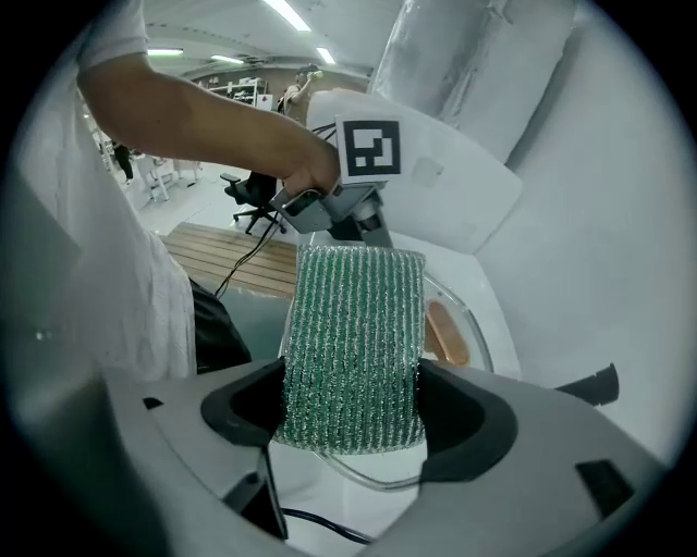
depth at the spot at x=388, y=232 ... 19 cm.
depth reading for the spot at x=353, y=300 ... 9 cm.
distant one of the spot at x=318, y=356, the spot at x=246, y=197 ... The spot at x=246, y=197.
estimated 3D distance, the spot at x=246, y=197 to the spot at x=353, y=300 ... 180 cm.
depth to the spot at x=364, y=423 ... 7 cm.
camera-to-spot at x=436, y=272 distance ... 31 cm.
d(the spot at x=237, y=388, the spot at x=388, y=232) ... 20 cm.
the spot at x=237, y=388 z distance from camera ... 5 cm.
